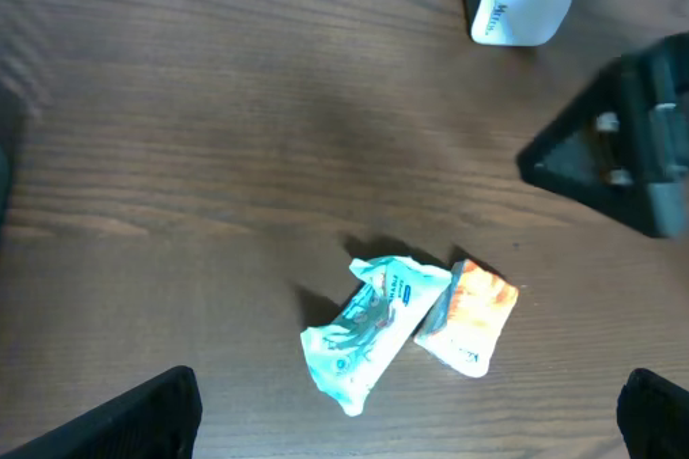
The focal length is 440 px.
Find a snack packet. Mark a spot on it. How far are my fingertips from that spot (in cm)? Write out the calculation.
Where the fingertips would meet: at (403, 393), depth: about 9.5 cm
Snack packet: at (351, 346), depth: about 29.6 cm
Forward = object depth - fingertip depth = 29.6 - 9.5 = 20.1 cm
Right of the fingertips: about -3.7 cm
Down from the fingertips: about 4.0 cm
Total distance = sqrt(forward^2 + right^2 + down^2) = sqrt(20.1^2 + (-3.7)^2 + 4.0^2) = 20.8 cm
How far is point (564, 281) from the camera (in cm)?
38.4
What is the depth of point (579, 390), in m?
0.361
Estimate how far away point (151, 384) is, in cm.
8.4
